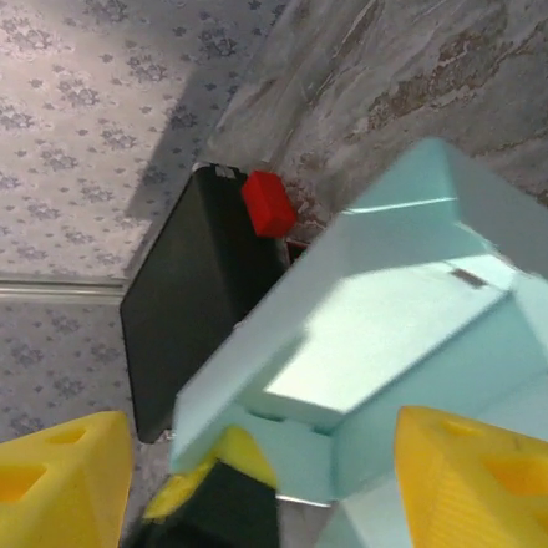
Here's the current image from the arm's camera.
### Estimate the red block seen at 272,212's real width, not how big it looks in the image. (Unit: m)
about 0.039 m

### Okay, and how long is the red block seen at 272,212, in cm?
about 6.9 cm

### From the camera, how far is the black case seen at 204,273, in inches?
about 18.3 in

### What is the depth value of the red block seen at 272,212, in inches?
about 17.6 in

